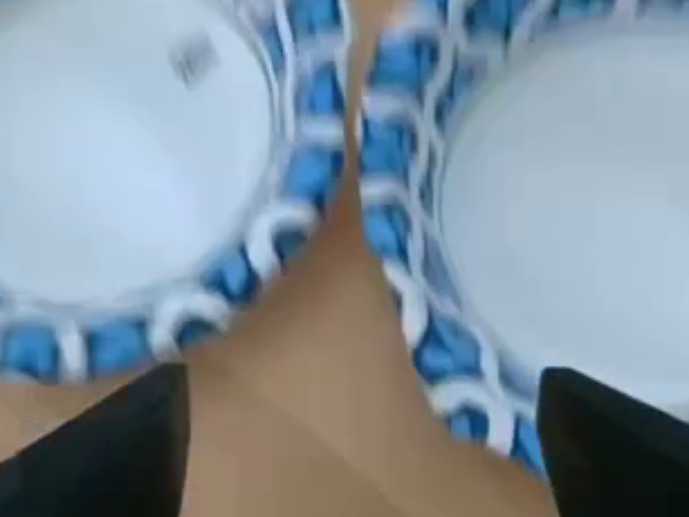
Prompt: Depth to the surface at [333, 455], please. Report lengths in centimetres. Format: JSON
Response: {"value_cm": 22.8}

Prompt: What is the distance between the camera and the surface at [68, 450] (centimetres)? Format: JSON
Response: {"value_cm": 7.5}

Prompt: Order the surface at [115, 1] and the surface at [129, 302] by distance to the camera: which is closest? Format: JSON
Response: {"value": "surface at [129, 302]"}

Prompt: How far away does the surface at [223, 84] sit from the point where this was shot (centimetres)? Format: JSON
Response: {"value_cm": 25.9}

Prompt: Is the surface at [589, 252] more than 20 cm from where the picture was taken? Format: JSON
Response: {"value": true}

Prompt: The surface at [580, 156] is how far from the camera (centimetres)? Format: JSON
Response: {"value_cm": 25.0}

